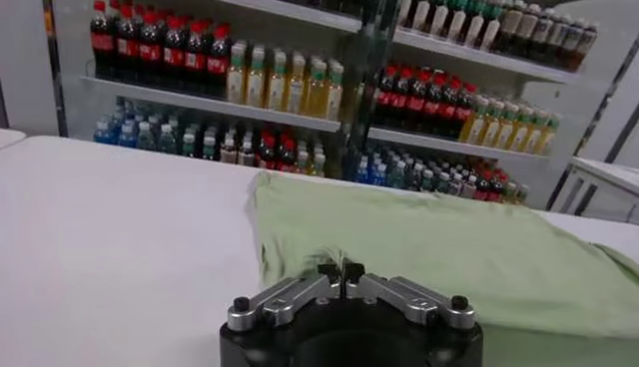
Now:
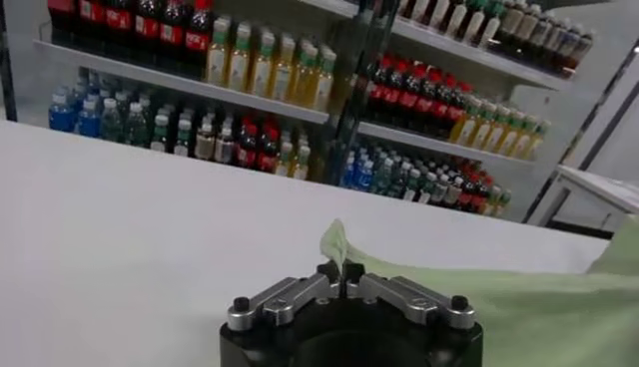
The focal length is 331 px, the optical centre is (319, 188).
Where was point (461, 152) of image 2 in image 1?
[473, 150]
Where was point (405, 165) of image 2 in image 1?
[418, 166]
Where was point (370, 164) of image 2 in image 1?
[384, 167]
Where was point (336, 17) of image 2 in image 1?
[342, 33]
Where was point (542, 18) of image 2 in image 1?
[542, 16]
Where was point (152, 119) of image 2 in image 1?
[180, 137]
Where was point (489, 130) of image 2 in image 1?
[499, 127]
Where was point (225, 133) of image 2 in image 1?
[245, 146]
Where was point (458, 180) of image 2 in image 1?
[472, 178]
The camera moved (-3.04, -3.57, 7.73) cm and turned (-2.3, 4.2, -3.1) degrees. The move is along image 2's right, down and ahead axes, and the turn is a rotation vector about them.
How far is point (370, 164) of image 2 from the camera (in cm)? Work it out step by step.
In image 1: (384, 167)
Lens distortion: small
Without the rotation = (384, 167) rotated by (2.3, -4.2, 3.1) degrees = (361, 157)
Parallax in x = 361 - 370 = -9 px, too small to triangulate
Depth by eye ~ 136.8 cm
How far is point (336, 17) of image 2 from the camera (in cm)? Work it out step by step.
In image 1: (342, 33)
Lens distortion: small
Without the rotation = (342, 33) rotated by (2.3, -4.2, 3.1) degrees = (327, 18)
Parallax in x = 327 - 336 = -9 px, too small to triangulate
Depth by eye ~ 133.2 cm
